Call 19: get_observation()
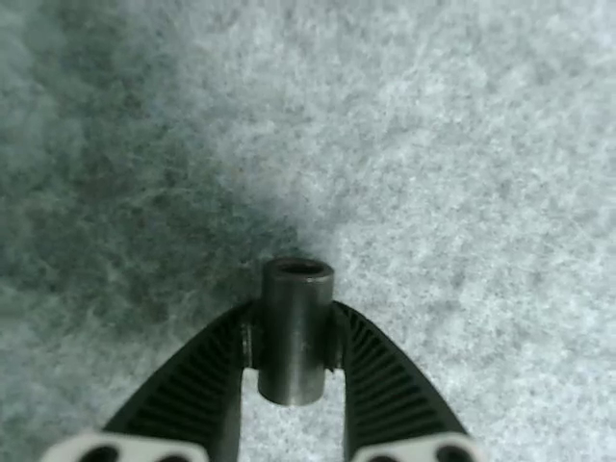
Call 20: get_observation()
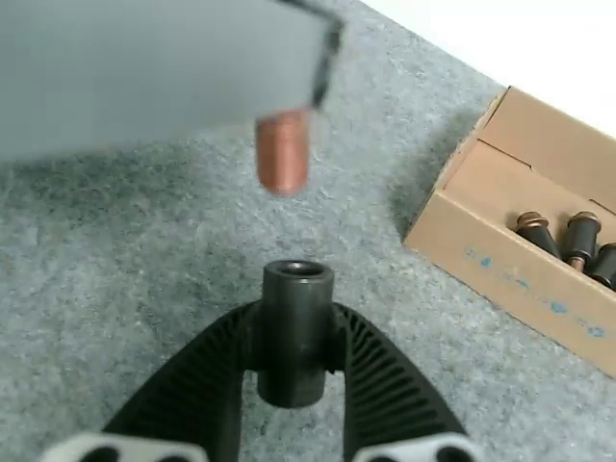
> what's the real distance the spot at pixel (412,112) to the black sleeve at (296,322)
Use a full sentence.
The 3D distance between the spot at pixel (412,112) and the black sleeve at (296,322) comes to 12.1 in.
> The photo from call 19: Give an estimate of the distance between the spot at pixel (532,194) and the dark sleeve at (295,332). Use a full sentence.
A string stretched from the spot at pixel (532,194) to the dark sleeve at (295,332) would measure 3.4 in.
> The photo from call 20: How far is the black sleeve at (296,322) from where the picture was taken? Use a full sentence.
The depth at the black sleeve at (296,322) is 4.1 in.
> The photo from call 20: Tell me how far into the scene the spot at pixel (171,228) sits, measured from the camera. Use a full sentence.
The distance from the camera to the spot at pixel (171,228) is 9.6 in.
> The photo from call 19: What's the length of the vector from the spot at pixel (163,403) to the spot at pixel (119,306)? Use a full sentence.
A straight line from the spot at pixel (163,403) to the spot at pixel (119,306) would be 1.7 in long.
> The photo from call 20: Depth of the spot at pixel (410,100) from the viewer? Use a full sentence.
The distance between the lens and the spot at pixel (410,100) is 15.1 in.
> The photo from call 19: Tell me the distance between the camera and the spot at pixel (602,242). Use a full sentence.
The camera is separated from the spot at pixel (602,242) by 5.5 in.
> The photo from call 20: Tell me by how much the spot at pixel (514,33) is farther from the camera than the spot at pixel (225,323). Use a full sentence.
The additional distance from the camera to the spot at pixel (514,33), beyond the spot at pixel (225,323), is 11.8 in.
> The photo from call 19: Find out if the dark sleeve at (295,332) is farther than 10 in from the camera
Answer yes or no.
no
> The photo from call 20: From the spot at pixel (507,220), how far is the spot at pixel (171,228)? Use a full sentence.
A straight line from the spot at pixel (507,220) to the spot at pixel (171,228) would be 8.9 in long.
